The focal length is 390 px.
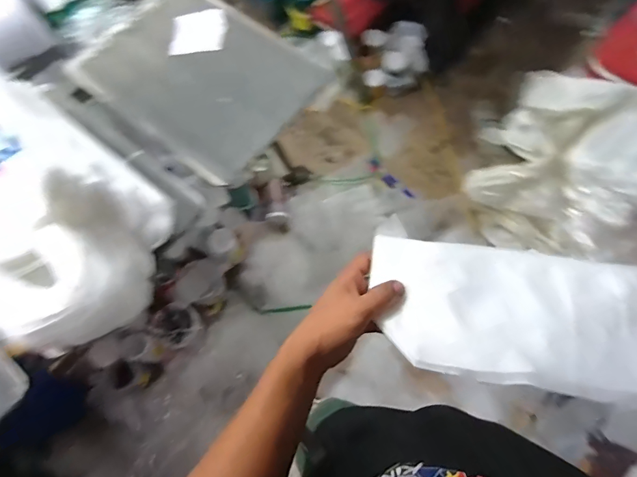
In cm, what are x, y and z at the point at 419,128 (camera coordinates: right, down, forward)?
(47.2, -51.1, 180.0)

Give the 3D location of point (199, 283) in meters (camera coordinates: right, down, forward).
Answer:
(-0.454, 0.173, 1.500)

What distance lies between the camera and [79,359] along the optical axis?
4.933ft

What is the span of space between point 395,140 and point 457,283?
1.519m

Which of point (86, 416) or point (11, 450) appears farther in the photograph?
point (86, 416)

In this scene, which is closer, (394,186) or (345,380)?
(345,380)

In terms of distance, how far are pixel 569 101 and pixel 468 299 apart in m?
1.688

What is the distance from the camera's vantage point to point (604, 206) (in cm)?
140.8

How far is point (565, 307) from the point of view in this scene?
0.372 meters

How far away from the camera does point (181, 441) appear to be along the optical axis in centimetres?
130.7

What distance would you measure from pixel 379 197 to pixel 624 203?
91.0cm

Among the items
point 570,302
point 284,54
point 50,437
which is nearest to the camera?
point 570,302

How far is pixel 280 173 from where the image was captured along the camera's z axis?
5.437 ft

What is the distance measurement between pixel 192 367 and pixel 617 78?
79.58 inches

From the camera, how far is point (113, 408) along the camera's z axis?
1.367 metres

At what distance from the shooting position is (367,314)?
1.181ft

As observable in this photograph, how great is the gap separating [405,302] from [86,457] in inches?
63.55

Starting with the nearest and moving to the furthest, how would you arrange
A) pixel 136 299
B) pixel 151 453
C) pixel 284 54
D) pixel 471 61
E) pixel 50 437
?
pixel 136 299
pixel 284 54
pixel 151 453
pixel 50 437
pixel 471 61

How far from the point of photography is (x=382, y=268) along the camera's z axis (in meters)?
0.414

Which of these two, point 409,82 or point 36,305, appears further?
point 409,82

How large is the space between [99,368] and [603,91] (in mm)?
2211

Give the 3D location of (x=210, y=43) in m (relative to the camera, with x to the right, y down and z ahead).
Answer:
(-0.269, -0.488, 0.979)

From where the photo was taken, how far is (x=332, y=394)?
1.455 metres
